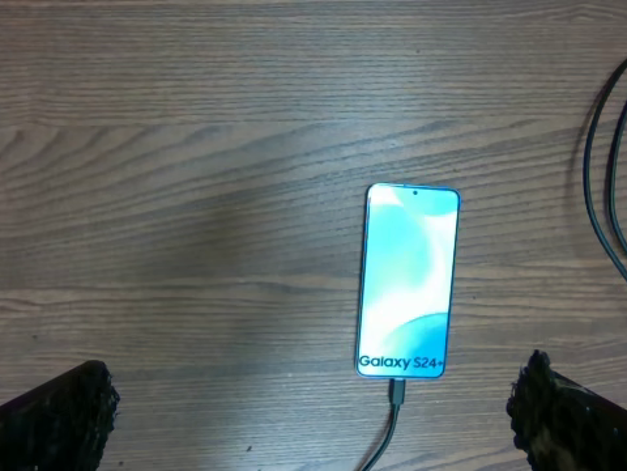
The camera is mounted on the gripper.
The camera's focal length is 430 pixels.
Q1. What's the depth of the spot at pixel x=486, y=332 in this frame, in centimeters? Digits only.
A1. 35.9

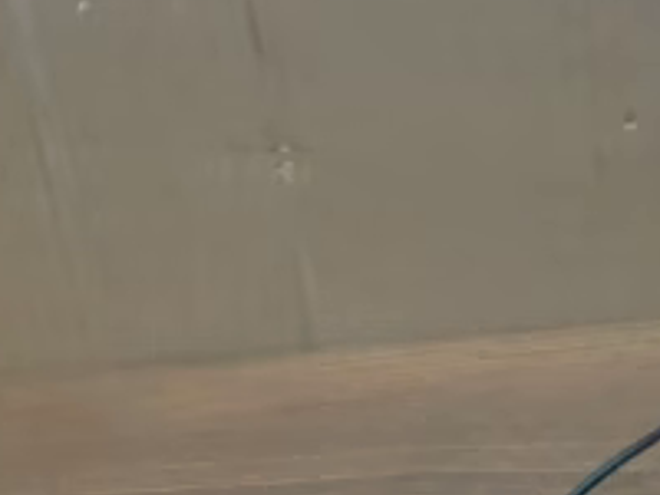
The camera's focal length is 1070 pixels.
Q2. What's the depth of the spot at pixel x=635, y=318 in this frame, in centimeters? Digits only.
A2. 61.6

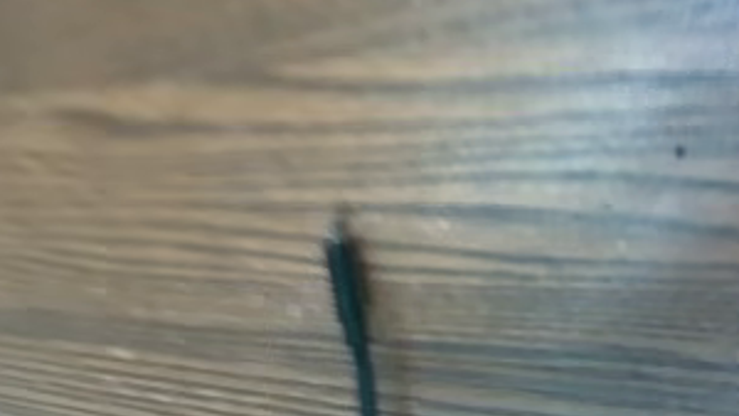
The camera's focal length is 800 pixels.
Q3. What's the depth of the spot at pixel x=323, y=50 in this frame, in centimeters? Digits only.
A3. 21.3

